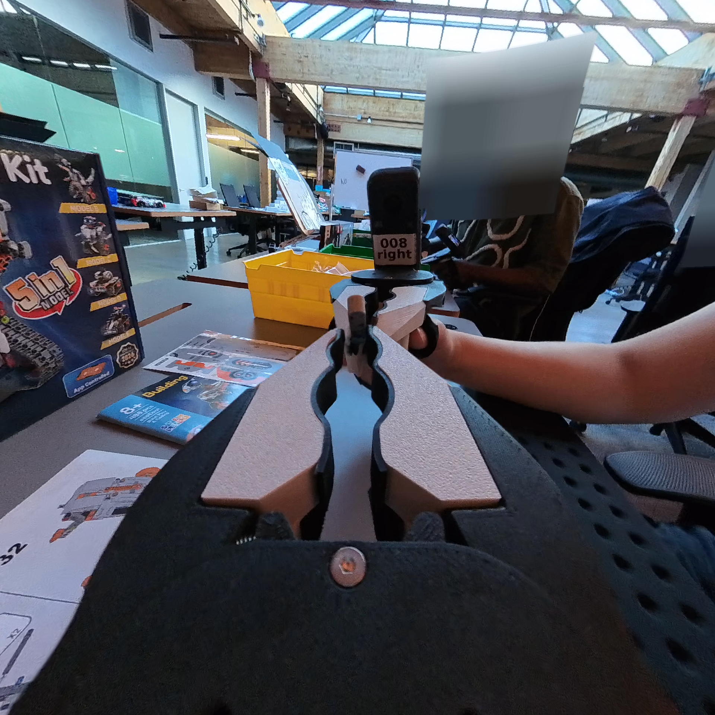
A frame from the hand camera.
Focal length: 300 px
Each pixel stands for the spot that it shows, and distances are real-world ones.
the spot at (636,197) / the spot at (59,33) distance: 5923 millimeters
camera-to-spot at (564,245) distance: 941 millimeters
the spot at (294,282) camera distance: 512 millimeters
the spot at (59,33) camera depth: 3446 millimeters
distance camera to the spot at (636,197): 956 millimeters
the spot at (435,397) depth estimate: 91 millimeters
